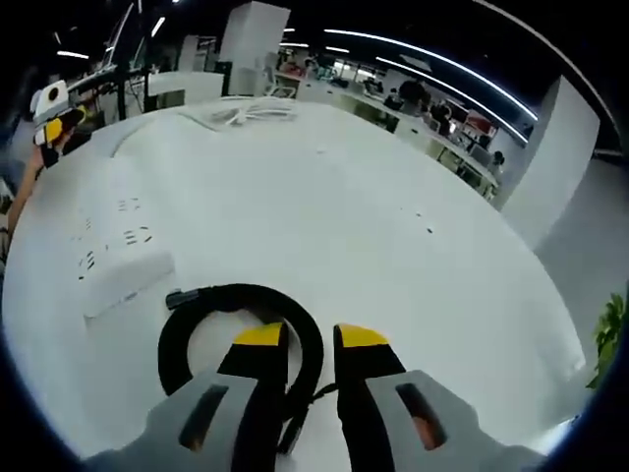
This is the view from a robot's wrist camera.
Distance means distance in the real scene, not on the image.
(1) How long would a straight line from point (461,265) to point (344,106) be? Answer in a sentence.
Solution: They're about 261.3 cm apart.
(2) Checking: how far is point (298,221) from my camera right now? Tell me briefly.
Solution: 21.2 cm.
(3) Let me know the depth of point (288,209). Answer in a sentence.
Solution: I'd estimate 22.2 cm.
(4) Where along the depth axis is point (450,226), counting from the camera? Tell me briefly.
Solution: Close to 31.5 cm.
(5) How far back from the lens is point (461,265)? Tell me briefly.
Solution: 24.2 cm or so.
